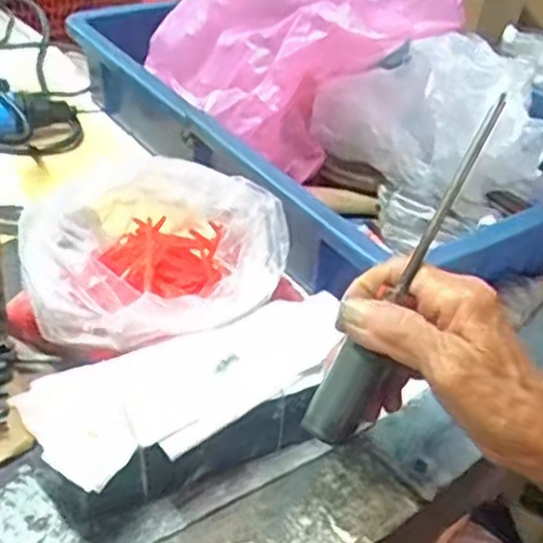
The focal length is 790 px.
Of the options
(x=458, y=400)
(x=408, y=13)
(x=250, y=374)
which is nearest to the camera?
(x=458, y=400)

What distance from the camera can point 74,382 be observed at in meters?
0.382

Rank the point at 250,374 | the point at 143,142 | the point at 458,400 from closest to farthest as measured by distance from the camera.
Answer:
the point at 458,400, the point at 250,374, the point at 143,142

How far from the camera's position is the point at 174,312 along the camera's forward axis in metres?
0.416

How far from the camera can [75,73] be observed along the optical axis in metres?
0.777

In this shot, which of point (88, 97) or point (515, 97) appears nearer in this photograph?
point (515, 97)

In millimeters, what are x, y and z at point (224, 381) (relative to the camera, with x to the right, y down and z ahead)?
(-24, 55, 394)

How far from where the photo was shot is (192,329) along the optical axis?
420 mm

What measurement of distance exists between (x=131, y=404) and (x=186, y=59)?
341mm

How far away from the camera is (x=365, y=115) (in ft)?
1.806

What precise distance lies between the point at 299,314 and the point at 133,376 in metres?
0.107

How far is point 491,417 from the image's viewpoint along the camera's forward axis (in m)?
0.329

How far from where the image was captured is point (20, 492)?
1.246 ft

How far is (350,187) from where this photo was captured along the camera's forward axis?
0.600m

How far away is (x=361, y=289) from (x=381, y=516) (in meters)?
0.118

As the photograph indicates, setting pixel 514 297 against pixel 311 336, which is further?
pixel 514 297

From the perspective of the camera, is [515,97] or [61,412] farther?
[515,97]

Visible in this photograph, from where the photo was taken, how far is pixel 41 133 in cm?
67.7

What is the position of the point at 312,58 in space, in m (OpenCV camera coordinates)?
(0.027, -0.143, 0.531)

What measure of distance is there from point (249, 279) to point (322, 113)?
0.689 ft

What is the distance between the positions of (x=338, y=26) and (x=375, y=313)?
0.236m

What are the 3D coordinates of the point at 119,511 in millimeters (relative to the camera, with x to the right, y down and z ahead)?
(-74, 117, 376)

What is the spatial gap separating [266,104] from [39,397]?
0.269 metres
